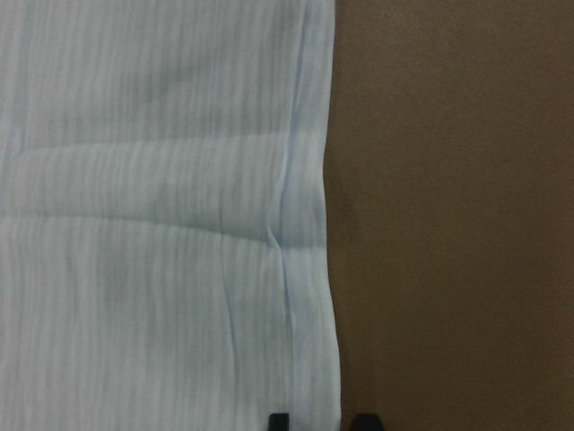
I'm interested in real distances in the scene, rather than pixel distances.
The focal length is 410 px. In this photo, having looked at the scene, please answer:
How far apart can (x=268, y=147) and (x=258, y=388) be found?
0.091 meters

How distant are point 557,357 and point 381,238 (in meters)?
0.076

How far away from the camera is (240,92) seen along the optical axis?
0.163m

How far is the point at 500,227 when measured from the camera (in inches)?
6.07

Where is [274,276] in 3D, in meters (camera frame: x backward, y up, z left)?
(-0.157, -0.023, 0.005)

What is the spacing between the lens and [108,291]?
16.1 centimetres

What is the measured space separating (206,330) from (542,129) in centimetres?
14.8

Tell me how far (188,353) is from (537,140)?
0.154m

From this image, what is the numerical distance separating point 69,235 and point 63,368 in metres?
0.051

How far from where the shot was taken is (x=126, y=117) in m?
0.166

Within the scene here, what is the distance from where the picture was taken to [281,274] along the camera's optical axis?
15.7 cm

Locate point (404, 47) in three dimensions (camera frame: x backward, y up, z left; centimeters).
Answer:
(-16.1, 6.5, -4.5)

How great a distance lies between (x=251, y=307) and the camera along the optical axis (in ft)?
0.515

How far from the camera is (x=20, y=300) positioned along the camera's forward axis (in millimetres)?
162

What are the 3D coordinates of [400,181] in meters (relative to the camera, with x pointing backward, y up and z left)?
(-0.157, 0.012, -0.043)

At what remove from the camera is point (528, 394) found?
14.9 centimetres

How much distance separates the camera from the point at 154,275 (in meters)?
0.160

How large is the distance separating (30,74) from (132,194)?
67 mm
